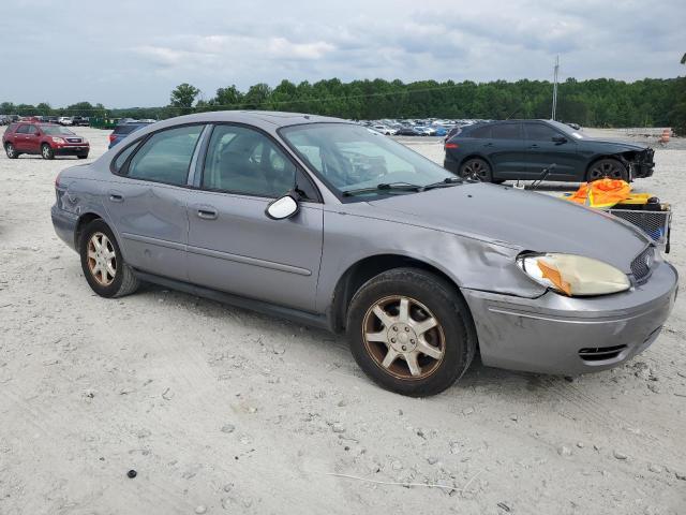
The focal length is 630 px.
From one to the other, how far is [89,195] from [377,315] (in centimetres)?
294

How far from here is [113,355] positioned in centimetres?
413

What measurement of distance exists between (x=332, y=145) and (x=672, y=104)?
248 feet

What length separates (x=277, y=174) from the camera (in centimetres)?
400

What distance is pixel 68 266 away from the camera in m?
6.47

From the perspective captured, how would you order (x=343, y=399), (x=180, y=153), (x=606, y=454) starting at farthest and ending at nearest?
(x=180, y=153), (x=343, y=399), (x=606, y=454)

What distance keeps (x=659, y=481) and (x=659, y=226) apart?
3.04m

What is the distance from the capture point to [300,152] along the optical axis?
396cm

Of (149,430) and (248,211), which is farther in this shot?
(248,211)

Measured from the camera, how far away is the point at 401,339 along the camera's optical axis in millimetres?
3402

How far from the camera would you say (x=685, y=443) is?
120 inches

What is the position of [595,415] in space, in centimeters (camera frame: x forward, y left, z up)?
(333, -134, -84)

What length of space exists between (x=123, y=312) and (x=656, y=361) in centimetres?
387

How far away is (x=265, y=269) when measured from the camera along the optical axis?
3961 millimetres

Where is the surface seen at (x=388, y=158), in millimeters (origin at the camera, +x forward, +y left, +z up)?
(4359, -317, 690)

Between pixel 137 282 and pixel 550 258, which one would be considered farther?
pixel 137 282

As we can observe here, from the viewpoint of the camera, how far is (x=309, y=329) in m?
4.59

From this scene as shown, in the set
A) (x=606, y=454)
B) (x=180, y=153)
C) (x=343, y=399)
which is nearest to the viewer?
(x=606, y=454)

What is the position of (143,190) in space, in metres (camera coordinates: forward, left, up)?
(4.71, 1.50, 0.50)

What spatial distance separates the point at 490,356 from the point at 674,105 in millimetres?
67957

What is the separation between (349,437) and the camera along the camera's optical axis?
3123 mm

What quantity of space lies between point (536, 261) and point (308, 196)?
142cm

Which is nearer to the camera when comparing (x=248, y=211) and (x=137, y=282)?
(x=248, y=211)
